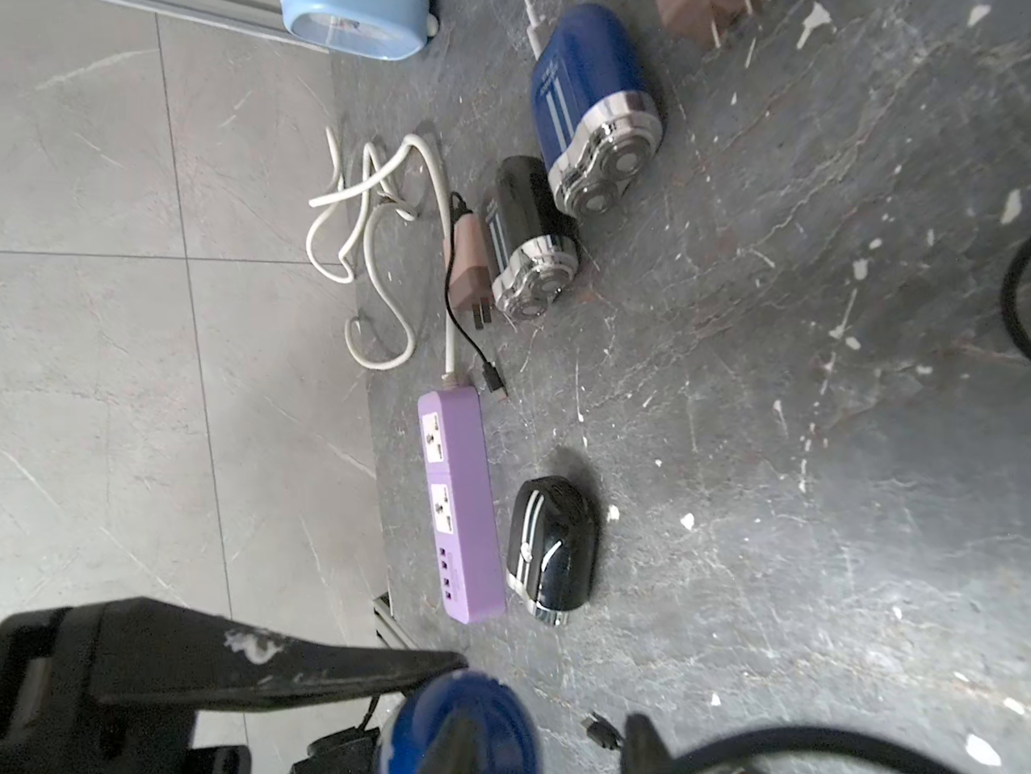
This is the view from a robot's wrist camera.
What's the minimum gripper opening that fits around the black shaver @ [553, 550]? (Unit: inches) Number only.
2.0
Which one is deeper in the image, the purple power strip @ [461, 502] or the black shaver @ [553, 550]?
purple power strip
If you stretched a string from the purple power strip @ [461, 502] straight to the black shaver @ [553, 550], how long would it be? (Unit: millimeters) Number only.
126
